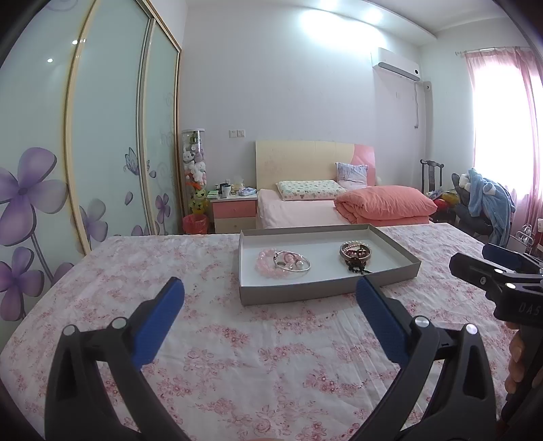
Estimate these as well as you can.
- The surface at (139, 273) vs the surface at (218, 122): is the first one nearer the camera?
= Yes.
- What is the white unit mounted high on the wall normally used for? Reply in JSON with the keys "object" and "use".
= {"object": "air conditioner", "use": "cooling the room"}
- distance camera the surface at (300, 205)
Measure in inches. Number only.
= 70.6
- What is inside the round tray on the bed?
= The tray is rectangular, not round, and it holds bracelets and bangles.
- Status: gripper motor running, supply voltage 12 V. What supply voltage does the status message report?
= The reported supply voltage is 12 V.
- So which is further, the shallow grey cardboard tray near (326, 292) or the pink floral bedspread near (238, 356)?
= shallow grey cardboard tray
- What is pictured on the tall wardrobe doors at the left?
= Large purple flowers
